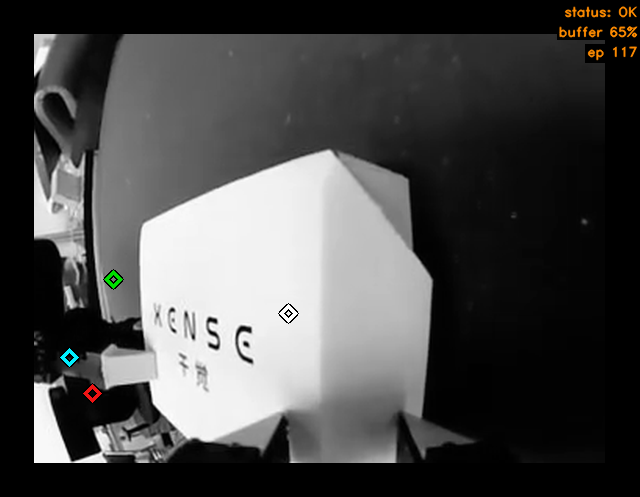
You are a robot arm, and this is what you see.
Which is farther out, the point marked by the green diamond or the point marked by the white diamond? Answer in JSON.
{"answer": "point marked by the green diamond"}
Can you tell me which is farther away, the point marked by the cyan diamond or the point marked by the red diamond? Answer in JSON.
{"answer": "point marked by the red diamond"}
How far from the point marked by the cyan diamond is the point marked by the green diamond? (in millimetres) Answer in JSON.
{"answer_mm": 416}
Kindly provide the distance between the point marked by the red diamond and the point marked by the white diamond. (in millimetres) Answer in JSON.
{"answer_mm": 2581}
